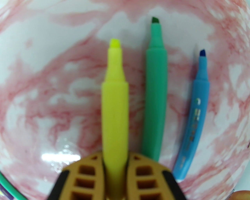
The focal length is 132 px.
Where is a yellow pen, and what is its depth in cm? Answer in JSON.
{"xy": [115, 97], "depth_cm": 7.2}
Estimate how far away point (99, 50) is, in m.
0.086
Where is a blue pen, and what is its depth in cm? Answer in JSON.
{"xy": [195, 117], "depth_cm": 8.7}
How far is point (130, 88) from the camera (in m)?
0.091
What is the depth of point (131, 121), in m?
0.094
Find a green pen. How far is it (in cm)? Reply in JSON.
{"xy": [156, 87], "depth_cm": 8.0}
